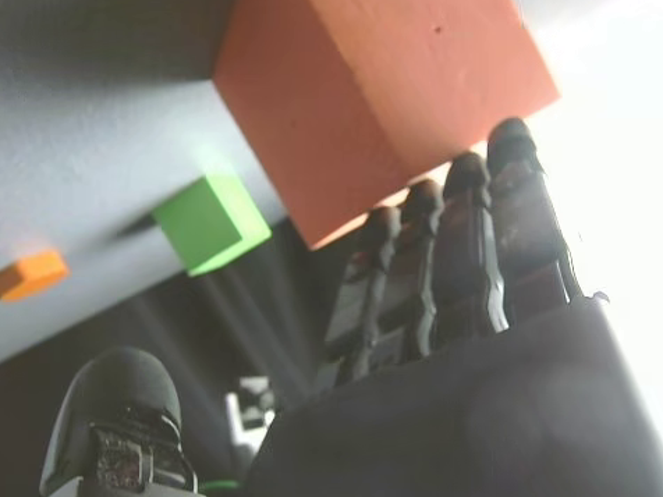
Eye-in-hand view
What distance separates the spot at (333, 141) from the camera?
0.193 metres
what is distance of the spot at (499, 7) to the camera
0.198 metres
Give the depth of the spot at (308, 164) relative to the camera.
0.216 metres
